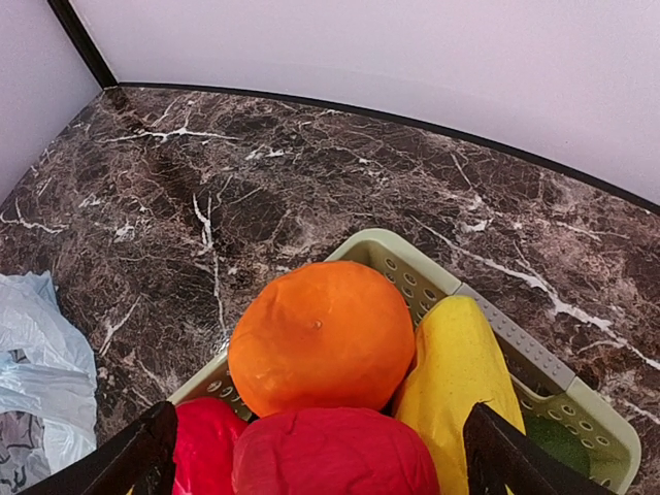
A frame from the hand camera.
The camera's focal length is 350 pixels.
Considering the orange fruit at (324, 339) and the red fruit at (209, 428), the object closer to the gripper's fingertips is the orange fruit.
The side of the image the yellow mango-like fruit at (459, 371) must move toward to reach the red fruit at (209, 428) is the left.
